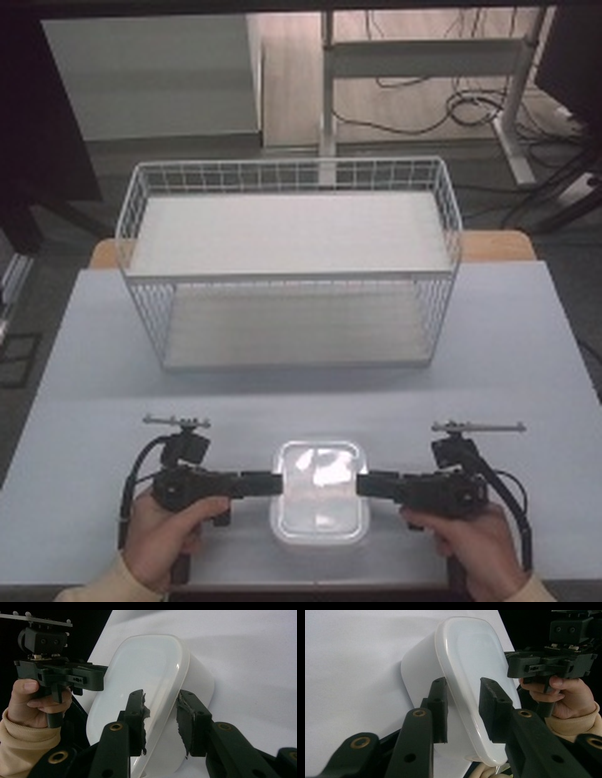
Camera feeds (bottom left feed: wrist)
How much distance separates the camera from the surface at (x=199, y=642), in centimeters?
roughly 18.5 cm
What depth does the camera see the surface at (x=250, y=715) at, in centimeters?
roughly 12.1 cm
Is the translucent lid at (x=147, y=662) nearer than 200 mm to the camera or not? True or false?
true
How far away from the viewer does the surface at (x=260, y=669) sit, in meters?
roughly 0.128 m
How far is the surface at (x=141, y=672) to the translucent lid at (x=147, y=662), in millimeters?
roughly 10 mm
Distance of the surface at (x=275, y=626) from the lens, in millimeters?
roughly 131 mm
